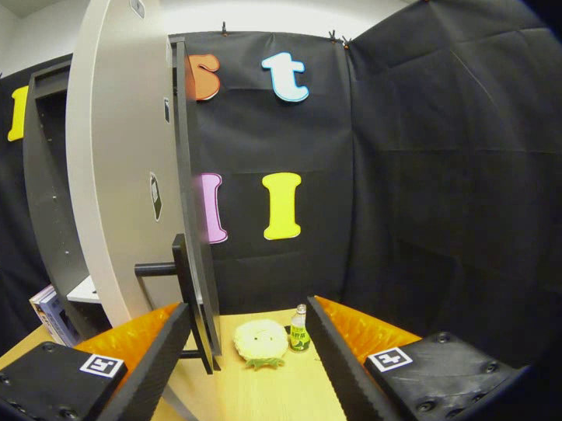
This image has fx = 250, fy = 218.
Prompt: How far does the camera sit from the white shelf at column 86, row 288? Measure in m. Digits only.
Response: 0.459

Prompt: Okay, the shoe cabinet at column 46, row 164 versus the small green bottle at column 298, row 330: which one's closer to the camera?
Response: shoe cabinet

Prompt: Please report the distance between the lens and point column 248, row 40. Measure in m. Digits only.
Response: 0.832

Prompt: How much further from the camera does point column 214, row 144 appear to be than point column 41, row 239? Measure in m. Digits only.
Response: 0.552

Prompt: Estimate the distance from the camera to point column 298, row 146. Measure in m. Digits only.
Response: 0.986

